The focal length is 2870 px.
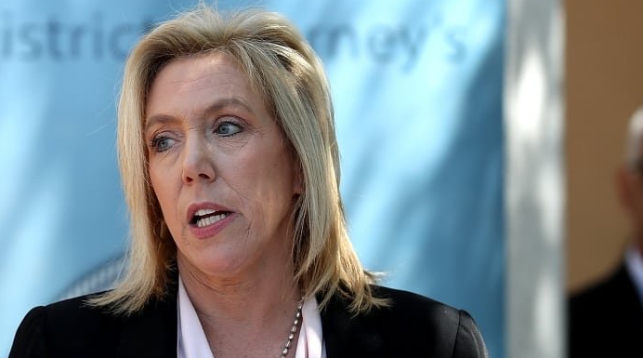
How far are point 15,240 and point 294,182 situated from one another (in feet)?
6.34

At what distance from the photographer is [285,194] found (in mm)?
6957

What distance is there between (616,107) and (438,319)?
24.7 feet

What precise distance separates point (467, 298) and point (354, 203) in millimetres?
500

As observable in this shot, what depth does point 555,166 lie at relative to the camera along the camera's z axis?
1005 cm

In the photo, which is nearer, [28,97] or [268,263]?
[268,263]

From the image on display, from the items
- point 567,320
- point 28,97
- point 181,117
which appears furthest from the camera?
point 567,320

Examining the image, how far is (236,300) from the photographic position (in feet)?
22.7

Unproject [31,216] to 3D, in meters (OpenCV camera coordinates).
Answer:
(-0.89, 0.11, 8.80)

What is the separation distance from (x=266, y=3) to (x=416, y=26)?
0.49 meters

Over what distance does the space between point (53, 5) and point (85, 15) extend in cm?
10

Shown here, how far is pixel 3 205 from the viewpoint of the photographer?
878cm

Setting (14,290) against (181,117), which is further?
(14,290)

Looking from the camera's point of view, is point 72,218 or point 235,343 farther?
point 72,218

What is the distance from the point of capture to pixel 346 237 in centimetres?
736

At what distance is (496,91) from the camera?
362 inches

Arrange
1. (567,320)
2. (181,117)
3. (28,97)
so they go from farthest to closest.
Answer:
(567,320) > (28,97) > (181,117)

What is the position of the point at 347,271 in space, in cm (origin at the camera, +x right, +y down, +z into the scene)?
(7, 23, 725)

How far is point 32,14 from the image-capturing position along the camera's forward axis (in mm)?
8727

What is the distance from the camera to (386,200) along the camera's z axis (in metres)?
9.08

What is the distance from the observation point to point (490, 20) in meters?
9.11

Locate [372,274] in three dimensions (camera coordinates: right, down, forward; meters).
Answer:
(0.13, 0.25, 7.40)

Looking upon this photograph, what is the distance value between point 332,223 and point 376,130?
6.11ft
